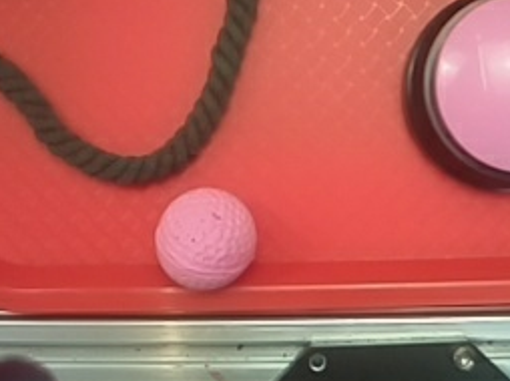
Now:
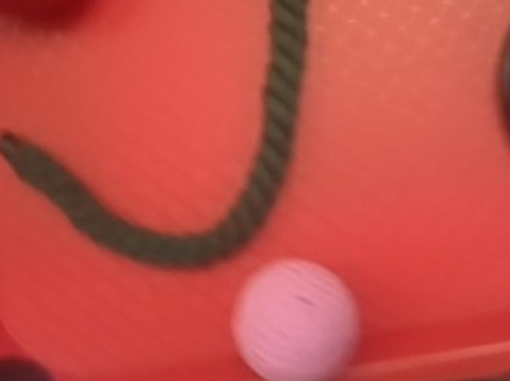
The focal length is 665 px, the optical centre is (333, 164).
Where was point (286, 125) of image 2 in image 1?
[227, 81]
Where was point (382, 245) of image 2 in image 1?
[290, 192]
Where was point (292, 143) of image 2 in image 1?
[230, 97]
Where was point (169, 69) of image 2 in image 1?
[138, 20]
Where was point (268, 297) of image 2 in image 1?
[188, 211]
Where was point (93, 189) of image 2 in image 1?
[57, 108]
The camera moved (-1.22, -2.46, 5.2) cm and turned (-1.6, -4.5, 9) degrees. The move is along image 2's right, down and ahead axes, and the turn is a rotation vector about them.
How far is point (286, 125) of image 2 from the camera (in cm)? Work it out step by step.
In image 1: (227, 81)
Lens distortion: small
Corrected for the turn = (227, 81) rotated by (1.6, 4.5, -9) degrees = (267, 77)
Parallax in y = 77 - 125 = -48 px
Pixels from centre = 77 - 164 = -87 px
Depth = (focal length * move down - pixels from centre * move ahead) / parallax = (665 * (-2.46) - (-87) * 5.2) / (-48) = (-1635.9 - (-452.4)) / (-48) = -1183.5 / (-48) = 24.7 cm
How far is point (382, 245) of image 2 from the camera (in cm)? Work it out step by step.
In image 1: (290, 192)
Lens distortion: small
Corrected for the turn = (290, 192) rotated by (1.6, 4.5, -9) degrees = (346, 176)
Parallax in y = 176 - 245 = -69 px
Pixels from centre = 176 - 164 = 12 px
Depth = (focal length * move down - pixels from centre * move ahead) / parallax = (665 * (-2.46) - 12 * 5.2) / (-69) = (-1635.9 - 62.4) / (-69) = -1698.3 / (-69) = 24.6 cm
